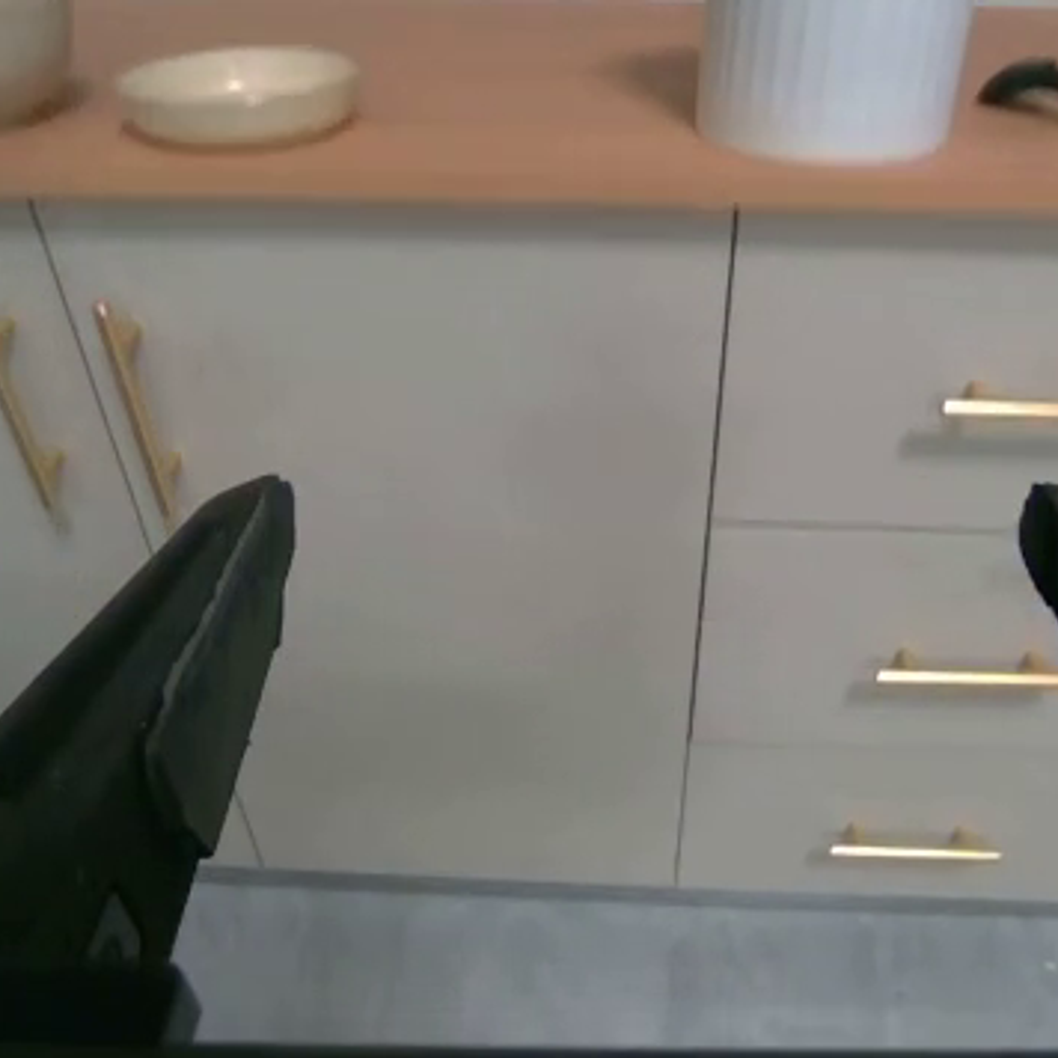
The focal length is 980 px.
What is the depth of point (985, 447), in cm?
57.0
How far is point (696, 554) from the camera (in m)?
0.626
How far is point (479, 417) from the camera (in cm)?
57.3
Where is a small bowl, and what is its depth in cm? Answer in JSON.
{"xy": [224, 99], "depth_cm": 47.9}
